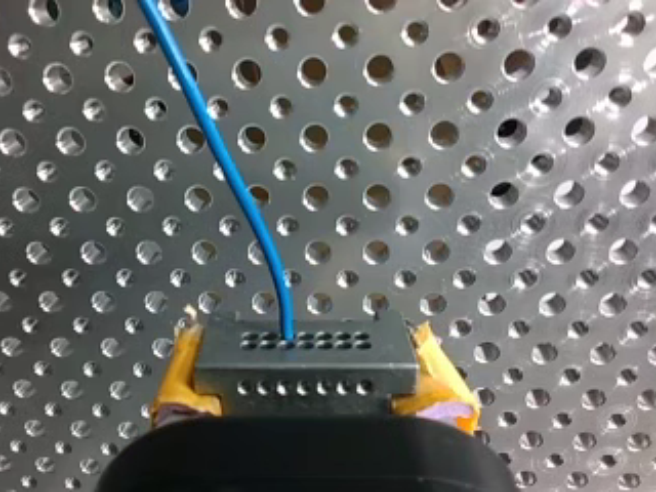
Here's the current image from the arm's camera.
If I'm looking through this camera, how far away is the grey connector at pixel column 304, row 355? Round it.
I'd estimate 0.12 meters.
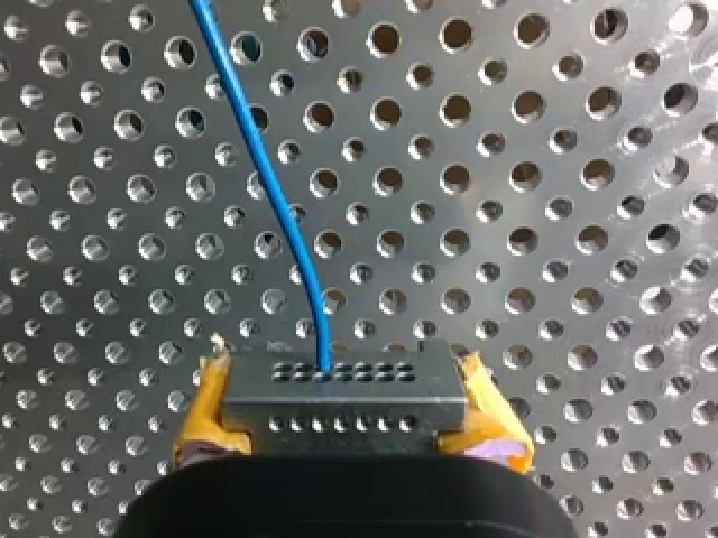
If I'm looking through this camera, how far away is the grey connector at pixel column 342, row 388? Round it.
I'd estimate 0.12 meters.
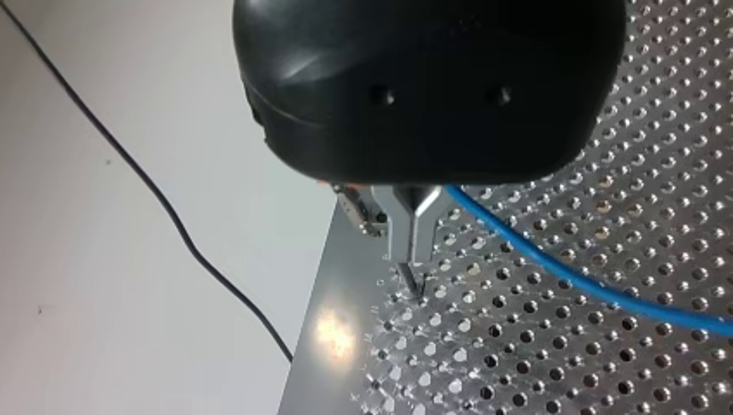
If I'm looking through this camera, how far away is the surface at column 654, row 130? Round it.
I'd estimate 0.38 meters.
